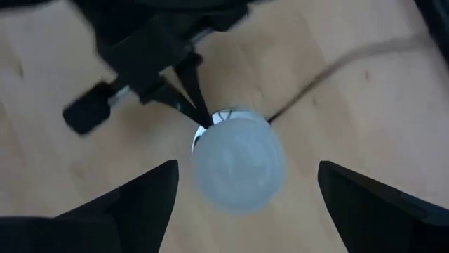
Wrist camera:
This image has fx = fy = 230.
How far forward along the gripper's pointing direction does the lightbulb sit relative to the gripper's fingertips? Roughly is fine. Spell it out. seventeen millimetres
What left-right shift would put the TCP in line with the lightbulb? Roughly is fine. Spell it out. left by five millimetres
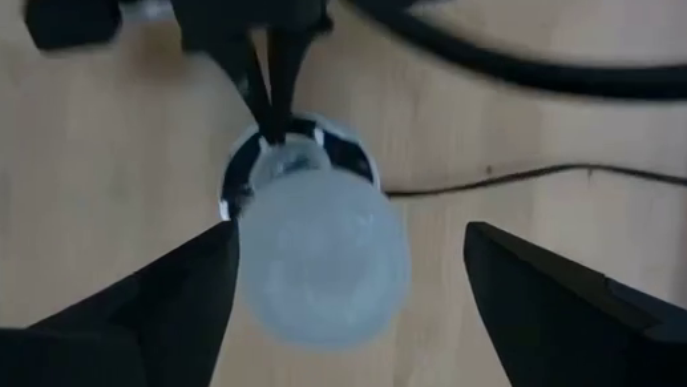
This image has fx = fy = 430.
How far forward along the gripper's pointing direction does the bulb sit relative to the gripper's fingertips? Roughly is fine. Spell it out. seventeen millimetres
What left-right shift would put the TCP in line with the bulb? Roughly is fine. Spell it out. left by six millimetres
